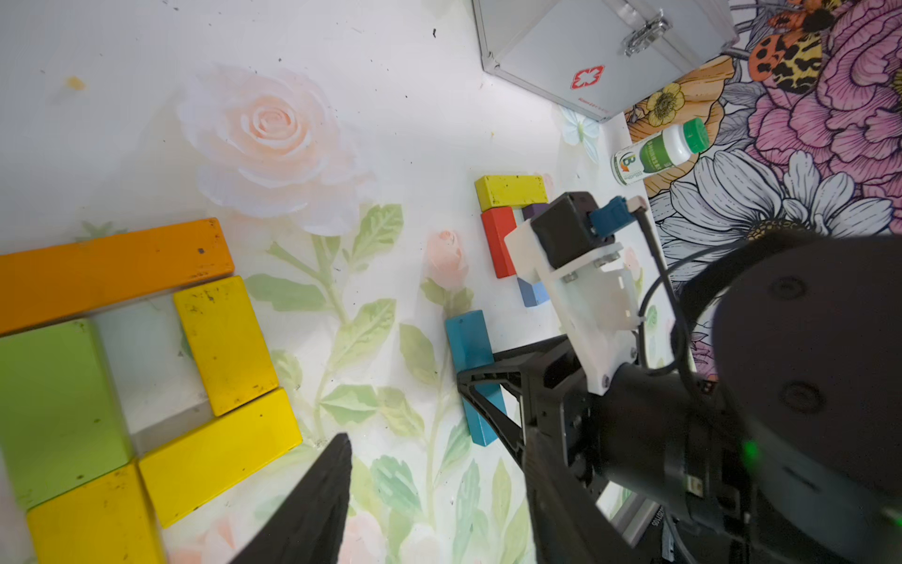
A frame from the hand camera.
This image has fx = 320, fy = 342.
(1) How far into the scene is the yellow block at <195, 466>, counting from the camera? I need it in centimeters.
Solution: 14.3 centimeters.
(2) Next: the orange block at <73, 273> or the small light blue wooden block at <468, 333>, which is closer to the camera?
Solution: The orange block, it seems.
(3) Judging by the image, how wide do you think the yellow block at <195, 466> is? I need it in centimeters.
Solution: 3.0 centimeters, roughly.
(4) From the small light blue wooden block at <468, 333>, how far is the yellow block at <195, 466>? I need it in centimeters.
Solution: ~17.0 centimeters
